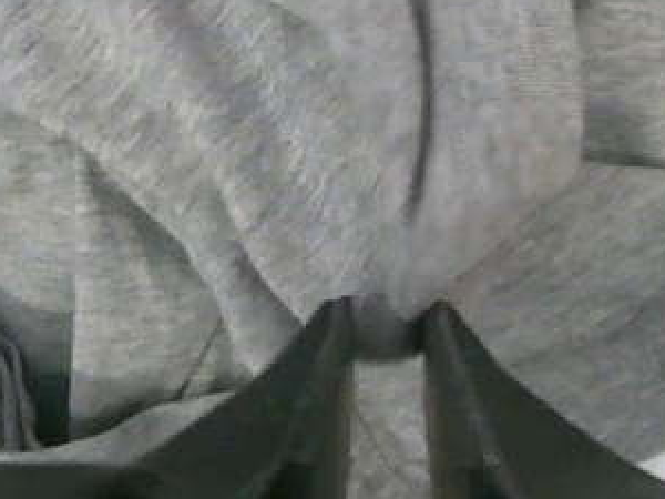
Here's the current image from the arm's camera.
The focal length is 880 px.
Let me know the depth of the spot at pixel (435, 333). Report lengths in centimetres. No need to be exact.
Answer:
About 13 cm
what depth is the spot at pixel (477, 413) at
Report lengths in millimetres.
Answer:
About 94 mm
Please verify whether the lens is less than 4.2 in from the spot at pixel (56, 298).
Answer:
No
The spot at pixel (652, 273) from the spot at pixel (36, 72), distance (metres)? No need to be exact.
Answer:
About 0.13 m
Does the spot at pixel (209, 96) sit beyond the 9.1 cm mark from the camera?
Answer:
Yes
